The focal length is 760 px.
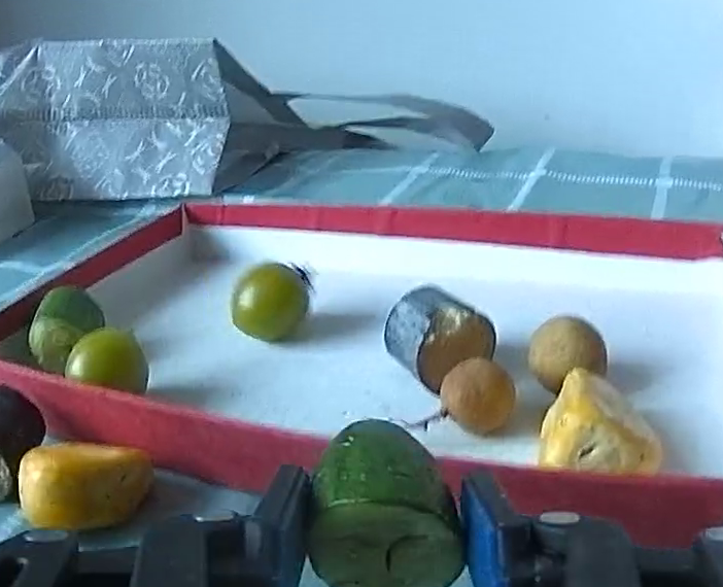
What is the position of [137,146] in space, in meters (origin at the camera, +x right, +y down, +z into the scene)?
(-0.173, -0.113, 0.568)

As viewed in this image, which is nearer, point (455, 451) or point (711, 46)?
point (455, 451)

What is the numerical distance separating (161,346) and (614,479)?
0.776ft

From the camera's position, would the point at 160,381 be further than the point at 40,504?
Yes

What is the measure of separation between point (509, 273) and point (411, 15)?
47.3 cm

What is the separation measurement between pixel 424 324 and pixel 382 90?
22.41 inches

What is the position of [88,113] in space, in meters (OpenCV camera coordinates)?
(-0.220, -0.144, 0.579)

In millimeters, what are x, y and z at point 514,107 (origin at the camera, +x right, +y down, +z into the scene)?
(154, -189, 754)

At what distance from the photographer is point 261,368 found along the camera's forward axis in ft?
1.075

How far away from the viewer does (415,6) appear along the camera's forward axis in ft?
2.467

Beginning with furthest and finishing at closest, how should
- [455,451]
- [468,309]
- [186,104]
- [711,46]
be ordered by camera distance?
1. [711,46]
2. [186,104]
3. [468,309]
4. [455,451]

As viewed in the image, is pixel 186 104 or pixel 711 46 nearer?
pixel 186 104

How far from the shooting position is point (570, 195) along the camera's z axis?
492 millimetres

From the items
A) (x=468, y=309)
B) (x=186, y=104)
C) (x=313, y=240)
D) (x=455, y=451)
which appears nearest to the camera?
(x=455, y=451)

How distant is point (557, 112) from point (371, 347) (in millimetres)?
491

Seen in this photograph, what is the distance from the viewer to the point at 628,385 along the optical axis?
28.1 centimetres

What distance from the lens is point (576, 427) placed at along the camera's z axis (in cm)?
21.8

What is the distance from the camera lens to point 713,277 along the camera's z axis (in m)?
0.334

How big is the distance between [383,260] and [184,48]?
0.807 ft

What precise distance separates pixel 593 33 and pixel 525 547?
689 mm

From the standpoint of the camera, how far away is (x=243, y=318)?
0.338 metres

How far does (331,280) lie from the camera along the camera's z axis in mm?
400

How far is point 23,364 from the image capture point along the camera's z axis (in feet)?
1.098
